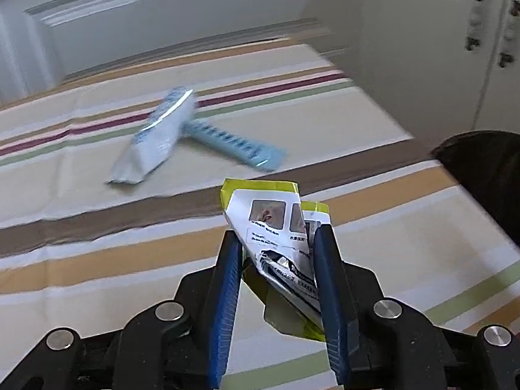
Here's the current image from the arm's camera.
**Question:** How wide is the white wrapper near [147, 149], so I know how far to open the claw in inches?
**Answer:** 1.2 inches

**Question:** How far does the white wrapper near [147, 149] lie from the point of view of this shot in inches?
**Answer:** 10.6 inches

